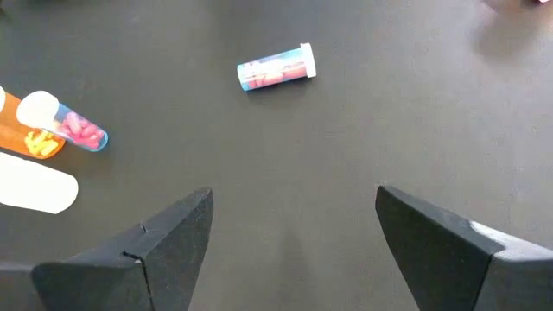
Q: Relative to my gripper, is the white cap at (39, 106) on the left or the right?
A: left
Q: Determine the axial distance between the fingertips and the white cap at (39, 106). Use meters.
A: 0.103 m
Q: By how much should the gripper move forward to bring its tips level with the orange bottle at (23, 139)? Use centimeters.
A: 13.0 cm
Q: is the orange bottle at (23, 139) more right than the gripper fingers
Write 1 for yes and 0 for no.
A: 0
